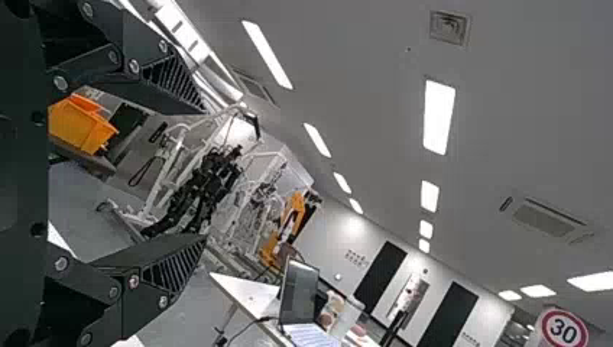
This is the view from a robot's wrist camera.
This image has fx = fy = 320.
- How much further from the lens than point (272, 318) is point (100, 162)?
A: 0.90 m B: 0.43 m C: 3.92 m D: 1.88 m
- B
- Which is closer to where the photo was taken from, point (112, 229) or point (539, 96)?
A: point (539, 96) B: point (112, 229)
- A
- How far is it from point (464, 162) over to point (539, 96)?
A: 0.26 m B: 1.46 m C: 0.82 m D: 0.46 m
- B
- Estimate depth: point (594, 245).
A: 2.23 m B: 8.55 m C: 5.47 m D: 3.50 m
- D
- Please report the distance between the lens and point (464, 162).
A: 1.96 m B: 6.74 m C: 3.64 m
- C
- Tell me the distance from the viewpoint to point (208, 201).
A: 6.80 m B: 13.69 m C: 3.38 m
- C
